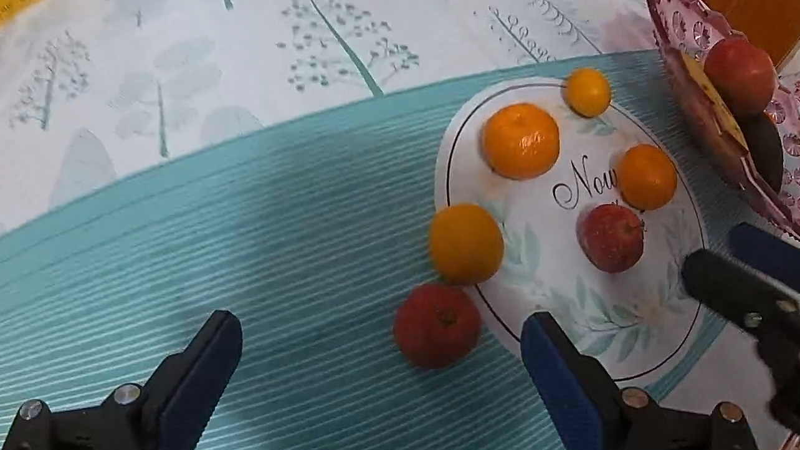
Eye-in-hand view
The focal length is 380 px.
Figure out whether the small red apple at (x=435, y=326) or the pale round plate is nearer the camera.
the small red apple
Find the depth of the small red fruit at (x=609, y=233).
roughly 163mm
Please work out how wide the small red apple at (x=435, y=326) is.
roughly 33mm
